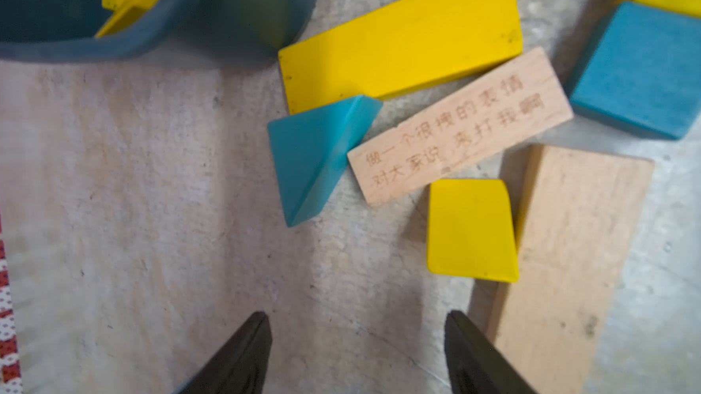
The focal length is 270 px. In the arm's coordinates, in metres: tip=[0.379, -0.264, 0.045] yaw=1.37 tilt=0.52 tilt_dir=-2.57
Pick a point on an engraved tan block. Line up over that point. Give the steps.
Engraved tan block: pixel (460, 124)
Going straight down, the gripper lands at: (382, 280)
Error right in the picture ≈ 0.034 m
Error up in the picture ≈ 0.066 m
Picture right, in the arm's axes = (cos(yaw), sin(yaw)) = (cos(1.37), sin(1.37)) = (0.199, 0.980)
Picture up, in the arm's axes = (-sin(yaw), cos(yaw)) = (-0.980, 0.199)
Move = error right × picture right + error up × picture up = 0.034 × (0.199, 0.980) + 0.066 × (-0.980, 0.199) = (-0.058, 0.046) m
New position = tip + move = (0.379, -0.264) + (-0.058, 0.046) = (0.321, -0.218) m
Length of the move = √((-0.058)² + 0.046²) = 0.074 m
Lined up before the move (within 0.02 m)? 0.074 ≥ 0.02, so no
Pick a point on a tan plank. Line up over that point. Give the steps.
Tan plank: pixel (567, 261)
Going straight down, the gripper lands at: (382, 280)
Error right in the picture ≈ 0.068 m
Error up in the picture ≈ 0.024 m
Picture right, in the arm's axes = (cos(yaw), sin(yaw)) = (cos(1.37), sin(1.37)) = (0.199, 0.980)
Picture up, in the arm's axes = (-sin(yaw), cos(yaw)) = (-0.980, 0.199)
Move = error right × picture right + error up × picture up = 0.068 × (0.199, 0.980) + 0.024 × (-0.980, 0.199) = (-0.010, 0.071) m
New position = tip + move = (0.379, -0.264) + (-0.010, 0.071) = (0.369, -0.193) m
Length of the move = √((-0.010)² + 0.071²) = 0.072 m
Lined up before the move (within 0.02 m)? 0.072 ≥ 0.02, so no
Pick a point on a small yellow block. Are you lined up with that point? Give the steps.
Small yellow block: pixel (469, 230)
Going straight down, the gripper lands at: (382, 280)
Error right in the picture ≈ 0.038 m
Error up in the picture ≈ 0.031 m
Picture right, in the arm's axes = (cos(yaw), sin(yaw)) = (cos(1.37), sin(1.37)) = (0.199, 0.980)
Picture up, in the arm's axes = (-sin(yaw), cos(yaw)) = (-0.980, 0.199)
Move = error right × picture right + error up × picture up = 0.038 × (0.199, 0.980) + 0.031 × (-0.980, 0.199) = (-0.023, 0.043) m
New position = tip + move = (0.379, -0.264) + (-0.023, 0.043) = (0.356, -0.221) m
Length of the move = √((-0.023)² + 0.043²) = 0.049 m
Lined up (within 0.02 m)? 0.049 ≥ 0.02, so no
